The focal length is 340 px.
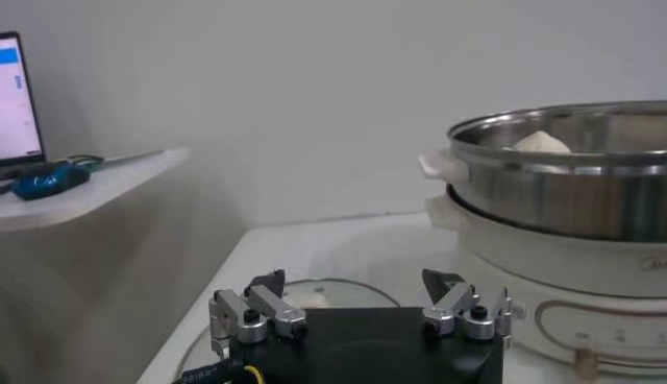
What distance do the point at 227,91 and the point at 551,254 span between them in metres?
0.623

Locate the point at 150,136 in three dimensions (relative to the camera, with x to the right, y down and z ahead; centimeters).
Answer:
(-40.0, -12.6, 73.0)

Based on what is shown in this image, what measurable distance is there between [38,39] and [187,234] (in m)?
0.487

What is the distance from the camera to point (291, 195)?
2.479 ft

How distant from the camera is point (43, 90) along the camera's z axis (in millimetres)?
710

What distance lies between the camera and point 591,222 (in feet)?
0.899

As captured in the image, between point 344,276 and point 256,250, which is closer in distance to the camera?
point 344,276

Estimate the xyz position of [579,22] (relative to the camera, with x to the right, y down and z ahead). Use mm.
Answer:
(438, -310, 610)

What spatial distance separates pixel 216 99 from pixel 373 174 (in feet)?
1.179

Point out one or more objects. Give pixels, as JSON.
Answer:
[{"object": "yellow wire", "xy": [258, 375]}]

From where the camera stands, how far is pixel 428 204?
440 mm

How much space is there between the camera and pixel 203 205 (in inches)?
30.48

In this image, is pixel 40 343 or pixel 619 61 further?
pixel 40 343

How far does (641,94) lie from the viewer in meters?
0.645

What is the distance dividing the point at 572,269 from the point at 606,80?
53.5 centimetres

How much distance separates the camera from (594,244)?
27.5 cm

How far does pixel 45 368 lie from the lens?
0.962 metres

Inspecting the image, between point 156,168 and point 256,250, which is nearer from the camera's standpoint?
point 156,168
